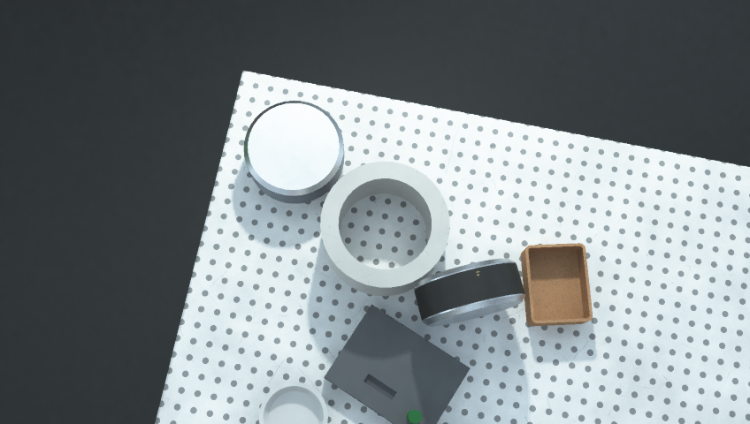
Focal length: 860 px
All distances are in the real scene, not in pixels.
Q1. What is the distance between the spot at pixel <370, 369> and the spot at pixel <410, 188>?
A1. 6.0 inches

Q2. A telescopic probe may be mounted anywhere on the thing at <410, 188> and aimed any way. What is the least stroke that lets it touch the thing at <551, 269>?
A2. 2.6 inches

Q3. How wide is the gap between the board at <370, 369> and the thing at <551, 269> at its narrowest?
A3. 2.5 inches

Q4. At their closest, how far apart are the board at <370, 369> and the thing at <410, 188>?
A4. 0.4 inches

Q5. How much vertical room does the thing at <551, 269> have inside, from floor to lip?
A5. 0.7 inches

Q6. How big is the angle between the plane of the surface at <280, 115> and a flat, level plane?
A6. 0°

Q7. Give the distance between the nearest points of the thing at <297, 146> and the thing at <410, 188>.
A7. 0.3 inches

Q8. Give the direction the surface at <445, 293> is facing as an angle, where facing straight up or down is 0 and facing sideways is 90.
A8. 34°

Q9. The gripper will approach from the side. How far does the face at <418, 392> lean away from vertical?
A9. 90°

